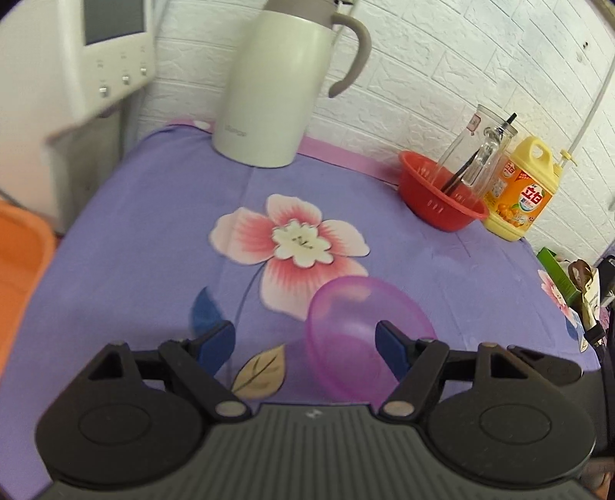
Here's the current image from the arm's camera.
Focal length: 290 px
Which sits closer to the camera, the spot at column 559, row 259 or the spot at column 465, row 287, in this frame? the spot at column 465, row 287
How far away does the spot at column 143, row 334 sit from the point where this was shot? 15.2 centimeters
the spot at column 299, row 259 further from lens than the spot at column 317, row 187
True or false? false
Need the closer of the spot at column 475, row 233 and the spot at column 167, row 187 to the camera. the spot at column 167, row 187
For the log: distance between the spot at column 465, row 287 and the spot at column 317, row 187? 22.9 centimeters
